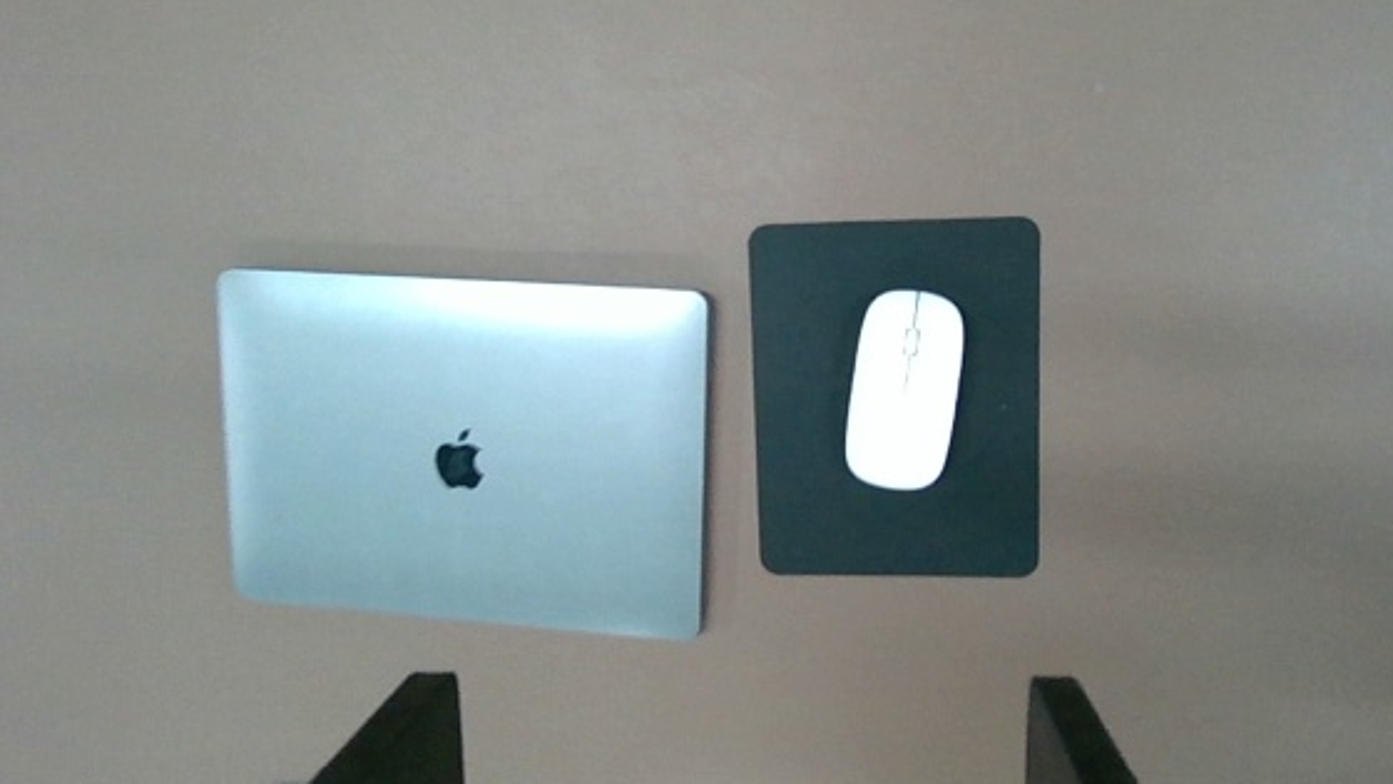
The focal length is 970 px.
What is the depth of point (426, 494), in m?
0.587
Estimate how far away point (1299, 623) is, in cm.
55.0
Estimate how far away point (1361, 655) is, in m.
0.548
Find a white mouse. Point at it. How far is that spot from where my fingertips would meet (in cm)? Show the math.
Where the fingertips would meet: at (743, 726), depth ~ 16.4 cm
White mouse: at (909, 344), depth ~ 52.8 cm
Ahead = object depth - fingertip depth = 52.8 - 16.4 = 36.4 cm
Right of the fingertips ~ 6.8 cm
Down from the fingertips ~ -7.2 cm
Straight-line distance = sqrt(ahead**2 + right**2 + down**2) = sqrt(36.4**2 + 6.8**2 + (-7.2)**2) = 37.7 cm
